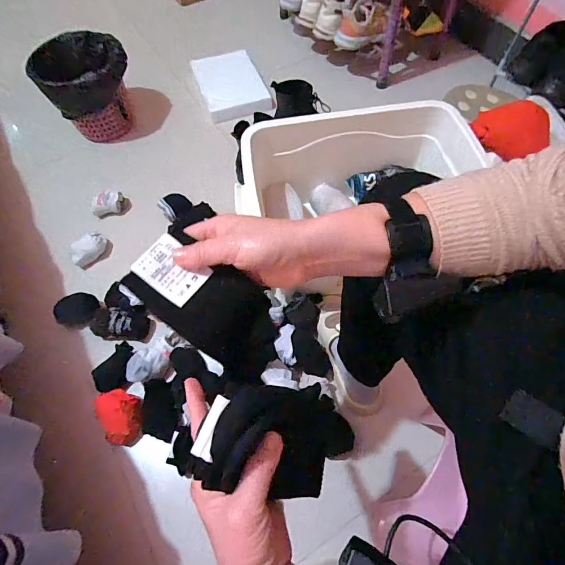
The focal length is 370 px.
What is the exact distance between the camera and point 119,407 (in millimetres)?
706

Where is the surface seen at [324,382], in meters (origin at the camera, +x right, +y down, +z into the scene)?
(0.084, 0.199, 0.739)

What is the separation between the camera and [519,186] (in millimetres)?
306

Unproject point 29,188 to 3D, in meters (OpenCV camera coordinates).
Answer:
(-0.656, -0.243, 0.955)

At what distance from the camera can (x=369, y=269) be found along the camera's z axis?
1.093 feet

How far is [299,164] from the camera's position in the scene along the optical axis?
33.95 inches

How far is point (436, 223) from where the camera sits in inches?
12.16

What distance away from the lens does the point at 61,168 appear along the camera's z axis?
99.4 centimetres

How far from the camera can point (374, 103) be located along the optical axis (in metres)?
1.346

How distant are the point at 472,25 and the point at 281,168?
36.09 inches

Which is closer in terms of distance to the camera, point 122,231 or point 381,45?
point 122,231

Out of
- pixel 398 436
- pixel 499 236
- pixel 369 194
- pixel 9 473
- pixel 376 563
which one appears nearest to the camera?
pixel 376 563

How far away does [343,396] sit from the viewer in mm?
746

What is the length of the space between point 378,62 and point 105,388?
126.4 cm

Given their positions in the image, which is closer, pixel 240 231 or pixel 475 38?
pixel 240 231

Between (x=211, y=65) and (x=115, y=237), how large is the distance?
2.160ft

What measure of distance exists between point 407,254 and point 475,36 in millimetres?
1329

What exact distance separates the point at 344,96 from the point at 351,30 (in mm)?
197

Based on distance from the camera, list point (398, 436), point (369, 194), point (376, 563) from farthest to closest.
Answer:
point (369, 194)
point (398, 436)
point (376, 563)

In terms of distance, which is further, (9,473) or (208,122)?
(208,122)

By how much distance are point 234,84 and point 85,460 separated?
1.112 m

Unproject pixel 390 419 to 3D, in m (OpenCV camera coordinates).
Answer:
(0.212, 0.268, 0.723)

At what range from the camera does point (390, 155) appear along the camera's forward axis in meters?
0.875
